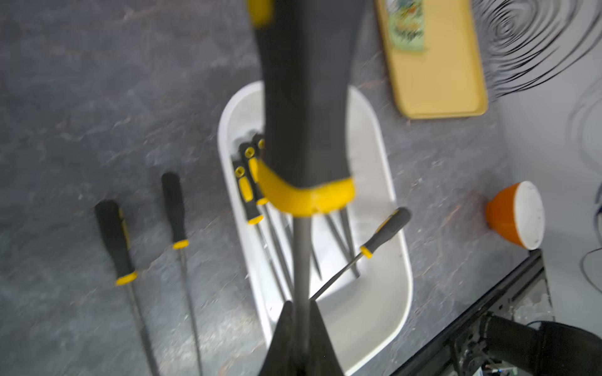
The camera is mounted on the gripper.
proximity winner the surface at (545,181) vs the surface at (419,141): the surface at (419,141)
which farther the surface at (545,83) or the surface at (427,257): the surface at (545,83)
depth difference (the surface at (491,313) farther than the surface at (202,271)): 180 mm
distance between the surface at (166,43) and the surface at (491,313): 612 mm
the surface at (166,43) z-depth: 202 mm
